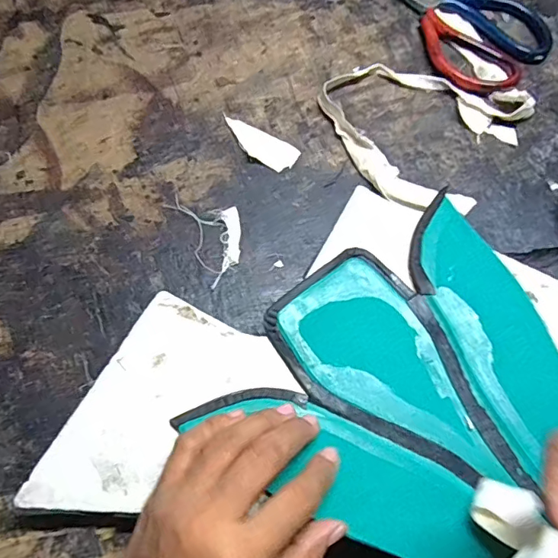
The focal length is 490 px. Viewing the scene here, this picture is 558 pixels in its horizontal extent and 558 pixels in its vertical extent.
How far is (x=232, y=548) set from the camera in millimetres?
209

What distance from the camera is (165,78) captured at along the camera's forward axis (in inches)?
16.43

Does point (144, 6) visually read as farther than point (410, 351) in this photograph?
Yes

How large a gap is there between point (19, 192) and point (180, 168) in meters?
0.121

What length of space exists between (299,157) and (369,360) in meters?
0.173

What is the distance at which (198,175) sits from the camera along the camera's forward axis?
1.246 feet

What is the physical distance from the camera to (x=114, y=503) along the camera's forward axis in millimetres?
271

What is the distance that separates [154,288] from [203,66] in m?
0.206

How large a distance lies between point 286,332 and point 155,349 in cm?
8.2

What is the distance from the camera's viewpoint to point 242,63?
1.392ft

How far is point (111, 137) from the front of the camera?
39.2cm

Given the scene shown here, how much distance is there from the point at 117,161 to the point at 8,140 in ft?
0.296

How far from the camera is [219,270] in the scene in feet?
1.138

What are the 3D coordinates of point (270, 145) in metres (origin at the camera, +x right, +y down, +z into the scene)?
(-0.007, -0.105, 0.387)

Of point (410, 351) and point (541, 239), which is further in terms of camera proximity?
point (541, 239)

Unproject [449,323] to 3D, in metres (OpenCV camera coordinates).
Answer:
(0.106, 0.028, 0.306)

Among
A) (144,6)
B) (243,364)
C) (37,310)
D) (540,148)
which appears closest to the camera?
(243,364)

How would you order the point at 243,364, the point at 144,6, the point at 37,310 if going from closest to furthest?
the point at 243,364 → the point at 37,310 → the point at 144,6

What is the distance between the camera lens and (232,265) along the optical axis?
0.349m

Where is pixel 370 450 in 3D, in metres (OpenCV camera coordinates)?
(0.052, 0.097, 0.279)

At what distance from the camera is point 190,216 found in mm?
365

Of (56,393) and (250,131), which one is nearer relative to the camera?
(56,393)

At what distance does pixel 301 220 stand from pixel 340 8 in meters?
0.225
